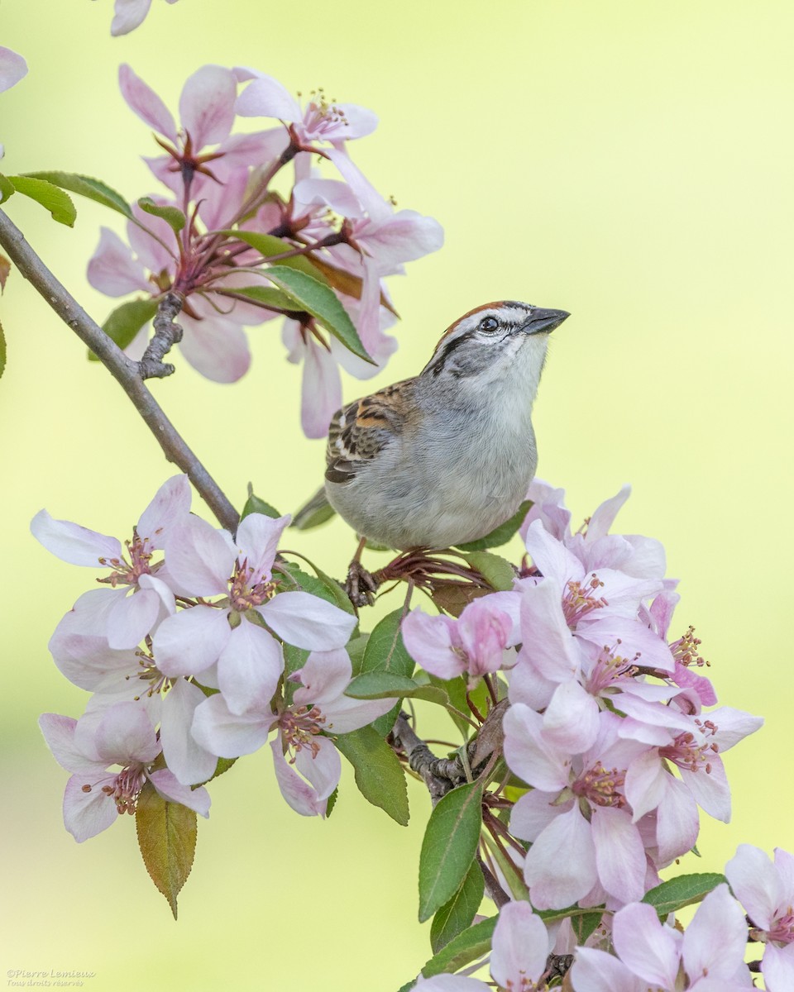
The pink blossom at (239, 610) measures 1.7 in across.
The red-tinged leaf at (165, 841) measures 0.5 in across.
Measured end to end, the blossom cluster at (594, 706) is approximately 3.8 in.
